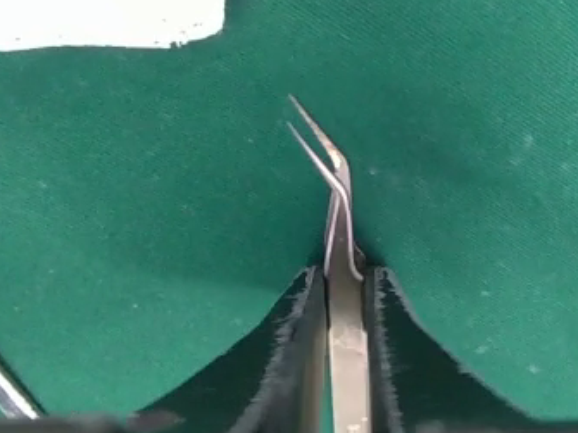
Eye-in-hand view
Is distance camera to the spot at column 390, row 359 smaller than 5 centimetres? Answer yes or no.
no

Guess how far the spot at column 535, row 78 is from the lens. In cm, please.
The spot at column 535, row 78 has a depth from the camera of 12.4 centimetres.

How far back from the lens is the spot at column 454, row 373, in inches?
The spot at column 454, row 373 is at a depth of 3.5 inches.

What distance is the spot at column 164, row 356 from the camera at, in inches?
The distance between the lens and the spot at column 164, row 356 is 6.4 inches.

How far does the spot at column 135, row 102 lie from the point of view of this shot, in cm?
From where the picture was taken, the spot at column 135, row 102 is about 13.0 centimetres away.

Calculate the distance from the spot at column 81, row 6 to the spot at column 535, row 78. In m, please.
The distance of the spot at column 81, row 6 from the spot at column 535, row 78 is about 0.083 metres.

